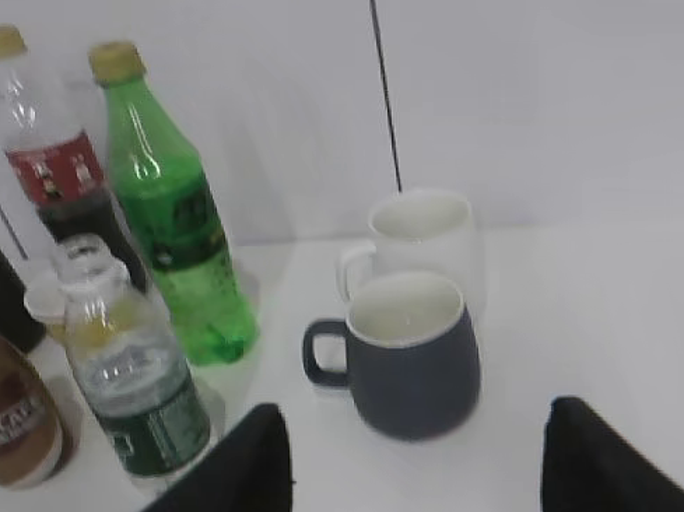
Query: Distance of the dark grey mug located at column 411, row 377 from the gripper fingertips?
Result: 28.3 centimeters
Query: Is the fingertip distance to the cup located at column 417, row 217 shorter than 110 centimeters? True or false?
Result: True
